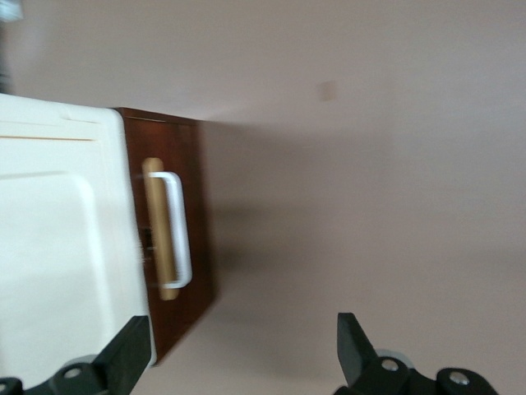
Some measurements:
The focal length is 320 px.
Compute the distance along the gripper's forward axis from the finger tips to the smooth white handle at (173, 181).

284 mm

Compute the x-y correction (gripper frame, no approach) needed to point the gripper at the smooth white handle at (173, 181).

left 113 mm; up 34 mm

